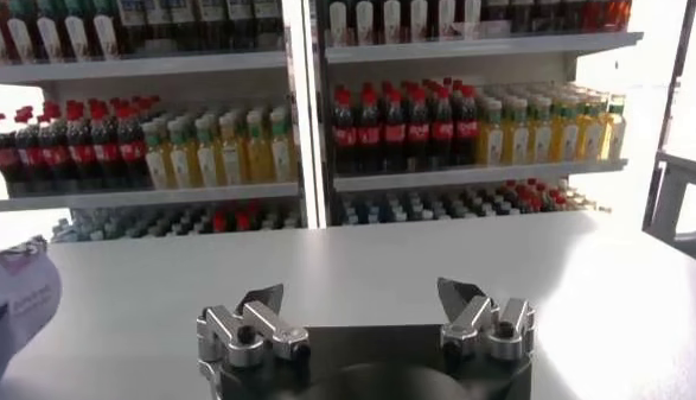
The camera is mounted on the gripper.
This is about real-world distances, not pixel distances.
Operator: Straight-line distance, the spot at (112, 397) to the spot at (13, 170)? No need to be exact.
Robot: Roughly 1148 mm
Operator: Find how much deeper the spot at (121, 110) is than the spot at (177, 313) in this image. No need to be exact.
Robot: Roughly 693 mm
Operator: Along the viewing direction, how far away is the spot at (112, 397)? No need to be exact.
Robot: Roughly 315 mm
Operator: Is distance camera to the spot at (202, 62) smaller than 430 mm? Yes or no?
Robot: No
Operator: Where along the depth axis is the spot at (650, 87), counting from the camera? No need to be exact.
Robot: Roughly 1137 mm
Operator: Checking: how far is the spot at (13, 170) from my camera right now? No need to be exact.
Robot: Roughly 1127 mm
Operator: i need the depth for the spot at (351, 103)
No need to be exact.
Robot: Roughly 1151 mm
